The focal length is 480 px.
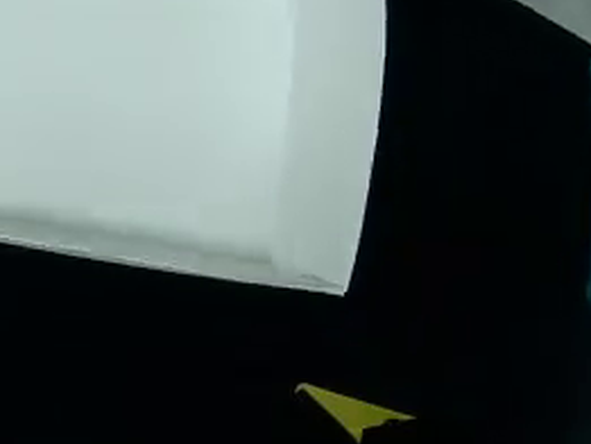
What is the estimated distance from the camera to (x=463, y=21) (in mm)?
438

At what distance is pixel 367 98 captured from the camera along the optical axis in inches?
9.56

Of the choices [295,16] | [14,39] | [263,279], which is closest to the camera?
[263,279]

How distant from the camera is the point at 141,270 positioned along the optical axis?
33.8cm

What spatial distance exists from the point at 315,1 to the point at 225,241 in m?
0.193

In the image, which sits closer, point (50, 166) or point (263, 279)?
point (263, 279)

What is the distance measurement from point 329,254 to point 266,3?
8.95 inches

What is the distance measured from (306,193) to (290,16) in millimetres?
163

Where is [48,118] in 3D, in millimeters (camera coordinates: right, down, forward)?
(-180, -78, 315)

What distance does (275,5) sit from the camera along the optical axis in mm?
372

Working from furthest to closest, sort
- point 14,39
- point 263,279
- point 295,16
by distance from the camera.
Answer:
point 295,16, point 14,39, point 263,279

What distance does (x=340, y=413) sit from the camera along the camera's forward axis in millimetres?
94

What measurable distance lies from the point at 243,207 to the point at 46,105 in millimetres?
169

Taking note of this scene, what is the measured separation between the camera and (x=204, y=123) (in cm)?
35.2

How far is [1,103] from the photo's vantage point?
0.302 metres

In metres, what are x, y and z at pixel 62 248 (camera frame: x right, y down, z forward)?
(-0.104, 0.012, 0.197)

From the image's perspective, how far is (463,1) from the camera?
0.440 m

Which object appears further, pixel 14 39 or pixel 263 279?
pixel 14 39

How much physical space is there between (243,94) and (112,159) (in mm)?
114

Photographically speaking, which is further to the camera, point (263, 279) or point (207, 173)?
point (207, 173)

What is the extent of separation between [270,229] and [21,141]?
20.2cm

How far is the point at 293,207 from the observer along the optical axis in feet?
1.094

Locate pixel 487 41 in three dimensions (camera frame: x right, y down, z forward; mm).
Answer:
(214, -176, 447)
